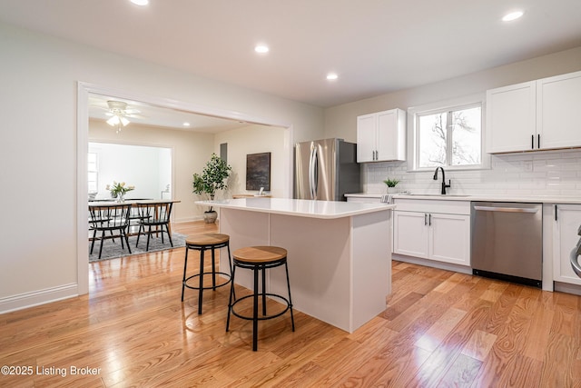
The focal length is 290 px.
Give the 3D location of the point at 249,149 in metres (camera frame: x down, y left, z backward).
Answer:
(-1.14, 1.06, -7.39)

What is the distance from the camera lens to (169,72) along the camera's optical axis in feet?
11.6

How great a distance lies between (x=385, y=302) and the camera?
8.09 ft

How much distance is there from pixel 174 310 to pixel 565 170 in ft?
13.9

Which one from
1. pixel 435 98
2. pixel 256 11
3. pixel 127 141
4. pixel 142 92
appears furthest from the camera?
pixel 127 141

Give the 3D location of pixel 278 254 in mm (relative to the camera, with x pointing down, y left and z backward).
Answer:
(424, 85, -2012)

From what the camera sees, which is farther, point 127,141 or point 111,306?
point 127,141

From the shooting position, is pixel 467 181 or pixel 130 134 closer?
pixel 467 181

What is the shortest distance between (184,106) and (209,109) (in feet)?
1.11

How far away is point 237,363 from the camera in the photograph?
173 centimetres

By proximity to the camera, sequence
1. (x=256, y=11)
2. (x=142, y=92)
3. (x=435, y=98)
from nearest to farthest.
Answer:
(x=256, y=11) → (x=142, y=92) → (x=435, y=98)

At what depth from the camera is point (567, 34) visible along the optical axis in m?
2.78

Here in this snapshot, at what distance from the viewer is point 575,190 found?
10.1ft

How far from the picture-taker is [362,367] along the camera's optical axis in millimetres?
1690

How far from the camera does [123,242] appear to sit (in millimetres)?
5363

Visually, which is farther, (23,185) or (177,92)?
(177,92)

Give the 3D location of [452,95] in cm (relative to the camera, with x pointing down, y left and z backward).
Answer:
(-133, -221, -393)

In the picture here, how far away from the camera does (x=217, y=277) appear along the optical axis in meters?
3.31

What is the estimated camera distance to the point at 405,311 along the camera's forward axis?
244cm

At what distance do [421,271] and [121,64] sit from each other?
424 centimetres

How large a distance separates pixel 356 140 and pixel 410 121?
0.98 metres

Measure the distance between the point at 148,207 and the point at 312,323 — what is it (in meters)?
3.99

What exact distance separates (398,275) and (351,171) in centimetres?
189
